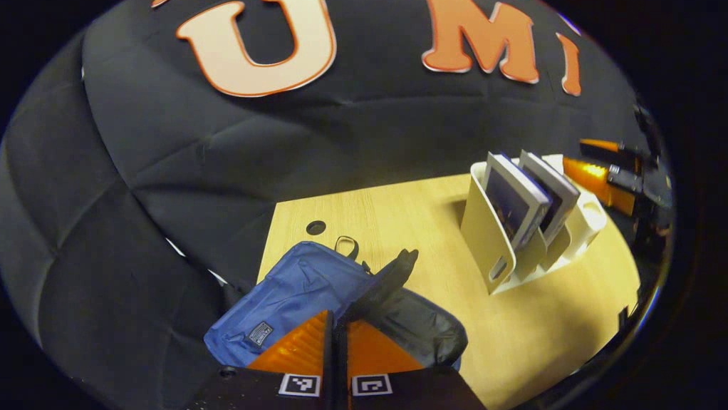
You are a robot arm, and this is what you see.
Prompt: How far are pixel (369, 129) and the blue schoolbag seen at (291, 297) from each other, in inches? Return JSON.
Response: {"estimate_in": 17.6}

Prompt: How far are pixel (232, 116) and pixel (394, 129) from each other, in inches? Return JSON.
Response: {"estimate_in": 15.1}

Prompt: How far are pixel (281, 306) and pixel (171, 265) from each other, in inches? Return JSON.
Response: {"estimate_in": 19.5}

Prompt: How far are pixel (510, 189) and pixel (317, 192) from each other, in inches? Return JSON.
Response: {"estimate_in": 21.0}

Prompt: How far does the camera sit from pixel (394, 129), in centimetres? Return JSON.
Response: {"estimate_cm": 53.1}

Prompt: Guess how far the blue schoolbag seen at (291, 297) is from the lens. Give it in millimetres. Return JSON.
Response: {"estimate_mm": 337}

